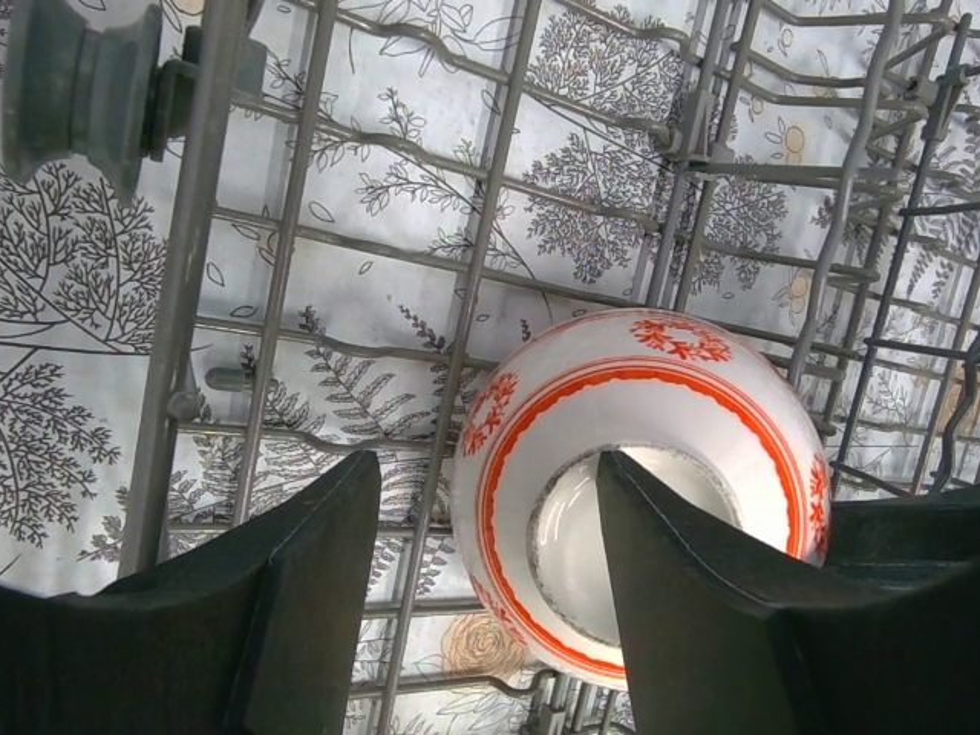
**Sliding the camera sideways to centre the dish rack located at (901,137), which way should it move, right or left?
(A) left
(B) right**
(B) right

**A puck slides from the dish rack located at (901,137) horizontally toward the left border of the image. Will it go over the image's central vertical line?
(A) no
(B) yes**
(B) yes

